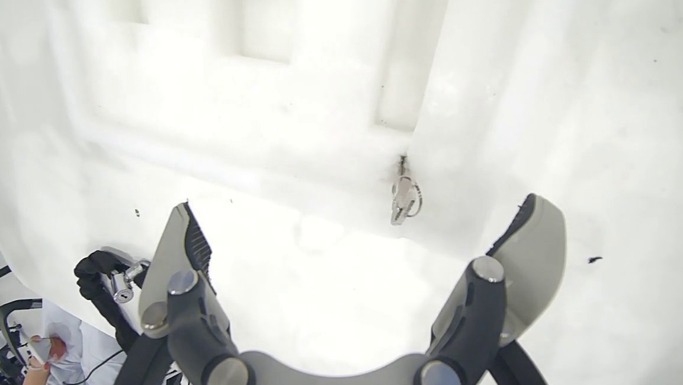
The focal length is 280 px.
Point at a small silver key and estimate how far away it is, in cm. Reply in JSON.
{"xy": [404, 191], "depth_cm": 14.6}
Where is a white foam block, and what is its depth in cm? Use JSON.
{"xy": [307, 111], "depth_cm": 15.8}
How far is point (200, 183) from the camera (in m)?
0.255
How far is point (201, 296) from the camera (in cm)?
8.1
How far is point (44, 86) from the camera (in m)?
0.276
